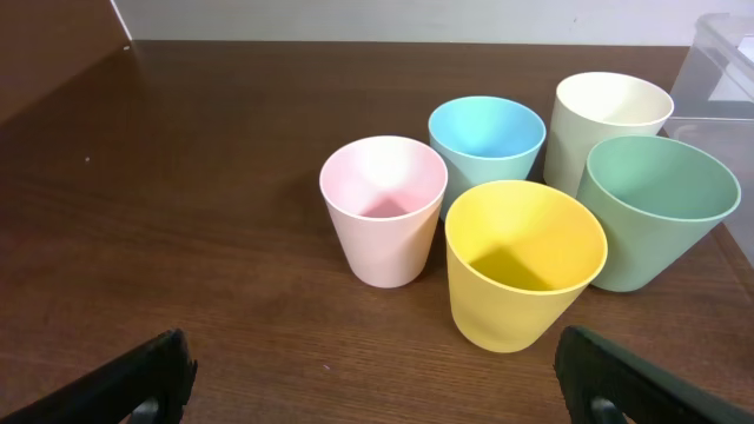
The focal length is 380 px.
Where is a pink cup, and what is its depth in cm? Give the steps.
Pixel: (383, 176)
Edges: (368, 137), (418, 273)
Size in pixels = sqrt((418 - 368)^2 + (273 - 137)^2) = 145 px
Physical size: about 9.8 cm
Depth = focal length * physical size / size in pixels = 380 * 9.8 / 145 = 25.7 cm
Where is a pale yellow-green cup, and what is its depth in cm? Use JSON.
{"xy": [524, 234], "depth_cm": 23.2}
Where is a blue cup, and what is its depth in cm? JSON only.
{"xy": [488, 131], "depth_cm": 29.4}
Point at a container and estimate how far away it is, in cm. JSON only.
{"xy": [710, 123], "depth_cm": 35.1}
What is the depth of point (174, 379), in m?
0.088
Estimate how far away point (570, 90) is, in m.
0.296
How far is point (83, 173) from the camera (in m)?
0.390
